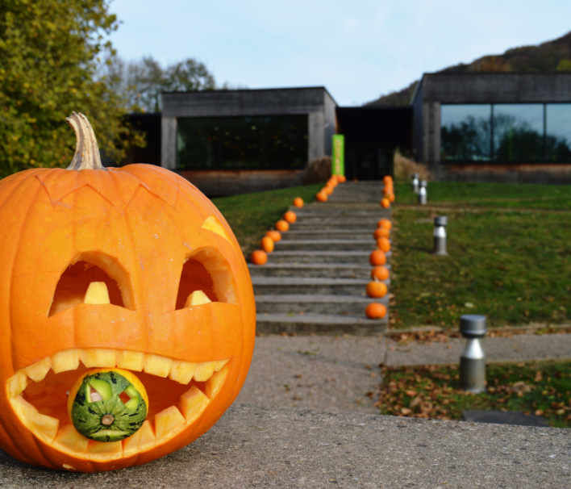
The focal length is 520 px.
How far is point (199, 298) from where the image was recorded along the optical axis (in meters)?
2.12

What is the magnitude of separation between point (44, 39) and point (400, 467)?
1166cm

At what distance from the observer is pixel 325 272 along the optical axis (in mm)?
9805

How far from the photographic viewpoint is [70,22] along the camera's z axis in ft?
37.1

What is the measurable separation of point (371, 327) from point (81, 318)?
6.16 m

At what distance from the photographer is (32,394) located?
2.21 m

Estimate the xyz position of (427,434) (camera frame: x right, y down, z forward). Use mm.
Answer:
(723, 970, 2674)

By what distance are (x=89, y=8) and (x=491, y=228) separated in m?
10.7

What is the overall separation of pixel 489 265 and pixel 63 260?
8754 millimetres

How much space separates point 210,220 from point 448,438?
160cm

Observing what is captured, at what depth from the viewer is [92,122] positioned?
504 inches

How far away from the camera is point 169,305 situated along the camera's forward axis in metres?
2.01

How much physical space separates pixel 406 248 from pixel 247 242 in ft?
11.3

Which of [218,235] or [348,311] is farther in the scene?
[348,311]

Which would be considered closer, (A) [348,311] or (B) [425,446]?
(B) [425,446]

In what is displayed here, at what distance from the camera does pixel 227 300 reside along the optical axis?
7.61ft

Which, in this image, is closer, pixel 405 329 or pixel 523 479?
pixel 523 479

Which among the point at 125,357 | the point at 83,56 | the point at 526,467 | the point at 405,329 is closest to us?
the point at 125,357

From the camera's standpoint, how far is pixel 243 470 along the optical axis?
2.17m

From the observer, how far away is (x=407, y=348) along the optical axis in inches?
267

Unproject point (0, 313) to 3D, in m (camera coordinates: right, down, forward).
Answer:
(-1.06, 0.26, 1.94)

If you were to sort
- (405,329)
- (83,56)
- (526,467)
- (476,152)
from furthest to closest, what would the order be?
(476,152), (83,56), (405,329), (526,467)

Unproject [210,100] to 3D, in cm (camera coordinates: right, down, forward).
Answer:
(-371, -709, 2578)
